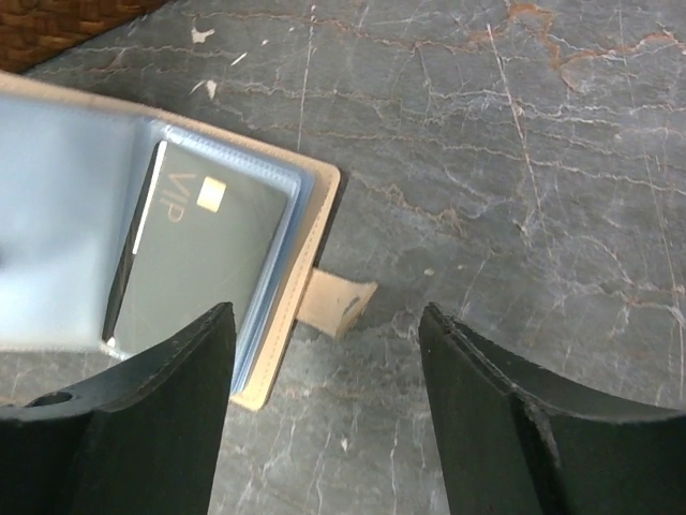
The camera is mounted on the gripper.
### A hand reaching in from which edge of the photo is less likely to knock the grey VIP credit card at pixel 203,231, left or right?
Right.

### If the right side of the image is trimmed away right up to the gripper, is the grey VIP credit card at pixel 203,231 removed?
No.

